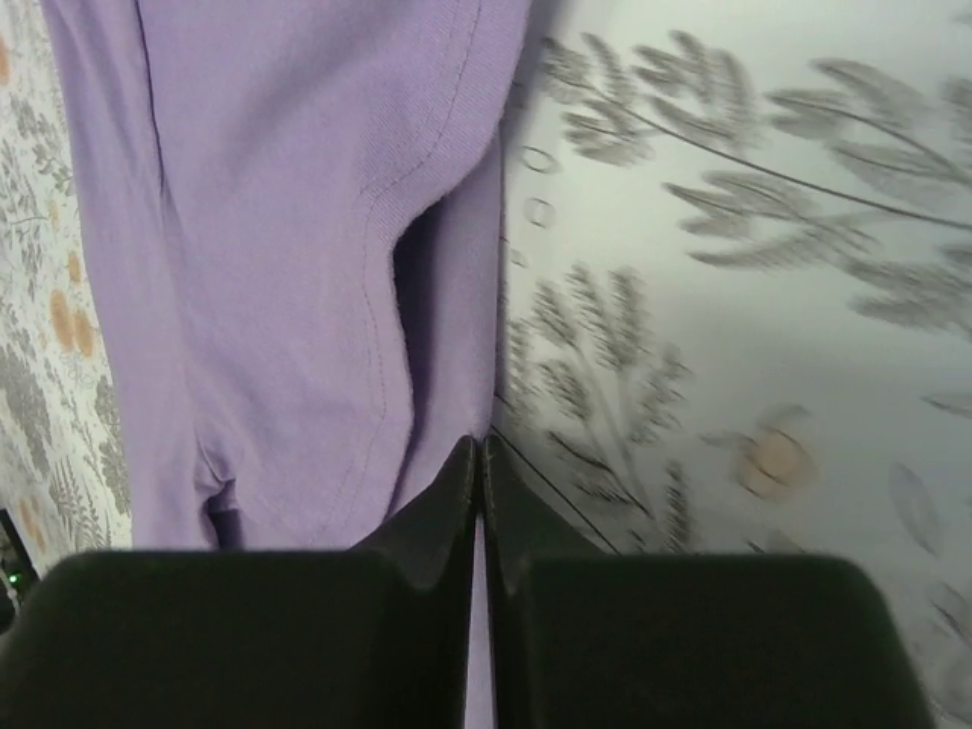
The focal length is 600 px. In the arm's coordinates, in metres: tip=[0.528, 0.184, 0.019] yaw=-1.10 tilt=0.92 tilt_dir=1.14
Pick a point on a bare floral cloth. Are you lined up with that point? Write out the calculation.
Bare floral cloth: at (737, 371)
Going straight down, the gripper lands at: (485, 446)
Error right in the picture ~ 0.059 m
Error up in the picture ~ 0.026 m
Picture right, in the arm's axes = (cos(yaw), sin(yaw)) = (cos(-1.10), sin(-1.10)) = (0.454, -0.891)
Picture up, in the arm's axes = (-sin(yaw), cos(yaw)) = (0.891, 0.454)
Move = error right * picture right + error up * picture up = 0.059 * (0.454, -0.891) + 0.026 * (0.891, 0.454) = (0.050, -0.041) m
Target = tip + move = (0.528, 0.184) + (0.050, -0.041) = (0.578, 0.143) m
Distance to move = sqrt(0.050**2 + (-0.041)**2) = 0.065 m
Lined up (within 0.02 m)? 0.065 >= 0.02, so no
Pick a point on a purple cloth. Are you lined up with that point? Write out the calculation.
Purple cloth: at (261, 143)
Going straight down, the gripper lands at: (485, 446)
Error right in the picture ~ -0.084 m
Error up in the picture ~ 0.081 m
Picture right, in the arm's axes = (cos(yaw), sin(yaw)) = (cos(-1.10), sin(-1.10)) = (0.454, -0.891)
Picture up, in the arm's axes = (-sin(yaw), cos(yaw)) = (0.891, 0.454)
Move = error right * picture right + error up * picture up = -0.084 * (0.454, -0.891) + 0.081 * (0.891, 0.454) = (0.034, 0.112) m
Target = tip + move = (0.528, 0.184) + (0.034, 0.112) = (0.562, 0.296) m
Distance to move = sqrt(0.034**2 + 0.112**2) = 0.117 m
Lined up (within 0.02 m)? 0.117 >= 0.02, so no
